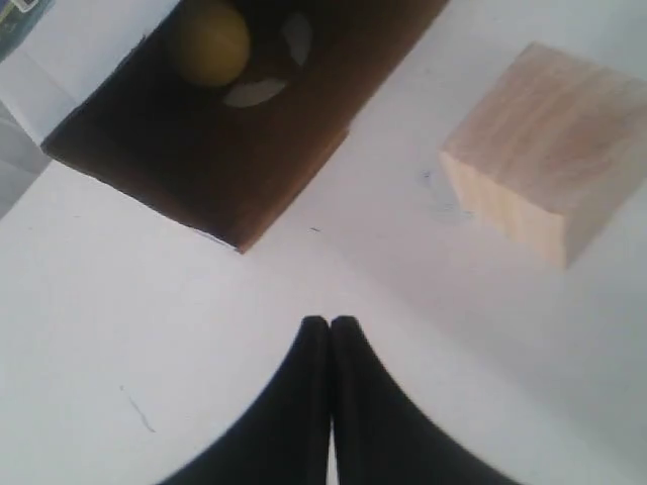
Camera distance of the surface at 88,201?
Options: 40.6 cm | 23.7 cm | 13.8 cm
40.6 cm

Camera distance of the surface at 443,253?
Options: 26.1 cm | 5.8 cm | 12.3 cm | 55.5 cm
26.1 cm

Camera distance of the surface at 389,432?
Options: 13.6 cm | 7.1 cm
7.1 cm

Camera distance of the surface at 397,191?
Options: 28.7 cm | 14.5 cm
28.7 cm

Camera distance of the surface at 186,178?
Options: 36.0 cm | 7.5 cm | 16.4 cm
36.0 cm

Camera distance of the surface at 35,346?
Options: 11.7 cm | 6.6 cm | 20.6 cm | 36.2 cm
36.2 cm

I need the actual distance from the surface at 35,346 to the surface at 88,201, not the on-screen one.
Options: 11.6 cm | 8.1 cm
11.6 cm

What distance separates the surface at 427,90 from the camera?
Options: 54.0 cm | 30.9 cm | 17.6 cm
30.9 cm

